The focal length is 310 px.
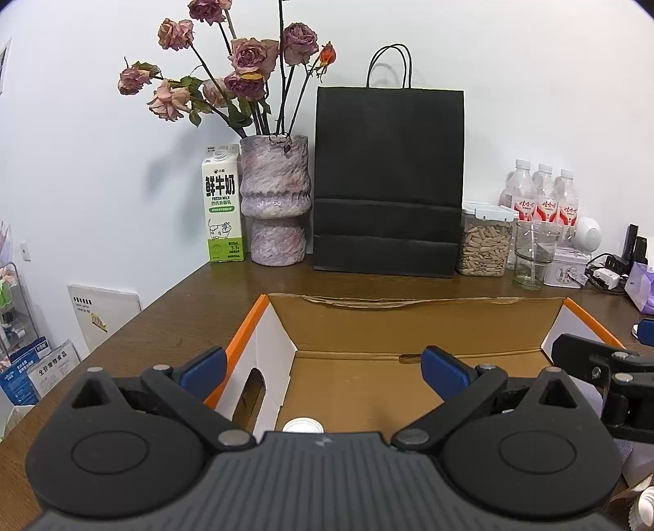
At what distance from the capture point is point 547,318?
0.28 metres

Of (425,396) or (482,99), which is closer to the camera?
(425,396)

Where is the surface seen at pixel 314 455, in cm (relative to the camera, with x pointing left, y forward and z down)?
(0.2, 5.4, 3.7)

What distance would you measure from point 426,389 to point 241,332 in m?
0.18

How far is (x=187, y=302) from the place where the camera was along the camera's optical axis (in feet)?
1.43

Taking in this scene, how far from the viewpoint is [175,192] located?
2.243 feet

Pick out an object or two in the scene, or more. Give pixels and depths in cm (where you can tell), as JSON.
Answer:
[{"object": "white bottle cap", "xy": [303, 426], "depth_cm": 22.1}, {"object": "milk carton", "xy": [223, 208], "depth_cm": 57.2}, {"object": "black paper bag", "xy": [388, 184], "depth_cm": 49.5}, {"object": "open cardboard box", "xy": [407, 305], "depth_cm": 28.6}, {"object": "glass", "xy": [534, 253]}]

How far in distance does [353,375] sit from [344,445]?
9.31 inches

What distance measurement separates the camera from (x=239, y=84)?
1.259 ft

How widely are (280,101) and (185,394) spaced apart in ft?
1.80

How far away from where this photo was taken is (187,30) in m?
0.36

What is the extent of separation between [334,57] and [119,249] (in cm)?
80.4

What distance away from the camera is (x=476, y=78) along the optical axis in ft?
1.58

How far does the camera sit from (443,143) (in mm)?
448

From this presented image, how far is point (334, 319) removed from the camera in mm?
297

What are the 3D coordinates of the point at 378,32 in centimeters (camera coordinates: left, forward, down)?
(-11.3, 48.1, -50.0)

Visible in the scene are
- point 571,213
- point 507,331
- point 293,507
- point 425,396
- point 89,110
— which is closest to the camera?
point 293,507

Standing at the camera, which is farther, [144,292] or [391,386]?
[144,292]
